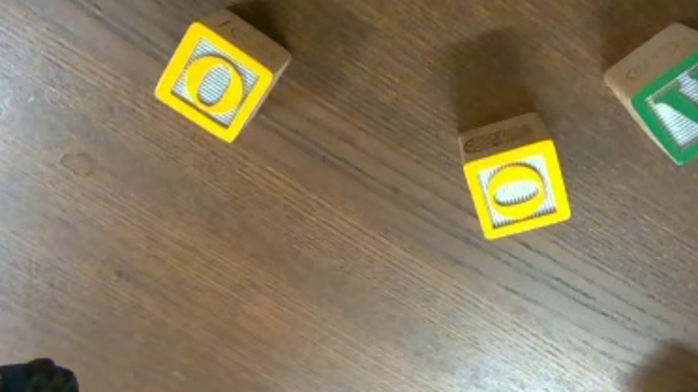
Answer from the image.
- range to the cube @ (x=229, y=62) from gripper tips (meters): 0.129
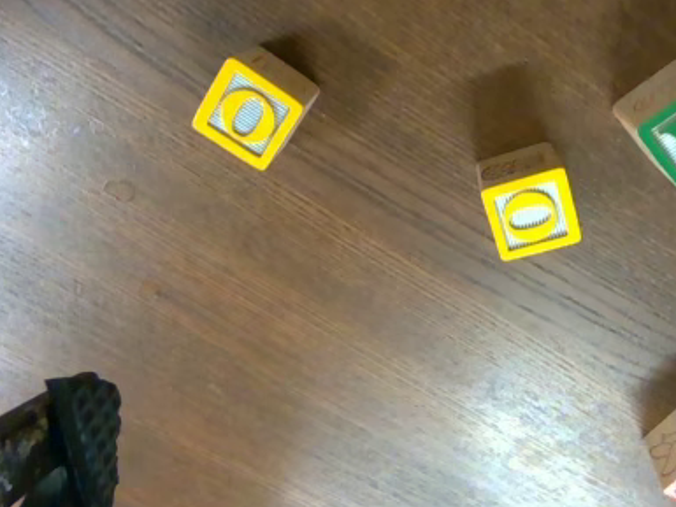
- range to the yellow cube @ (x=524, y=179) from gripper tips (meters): 0.120
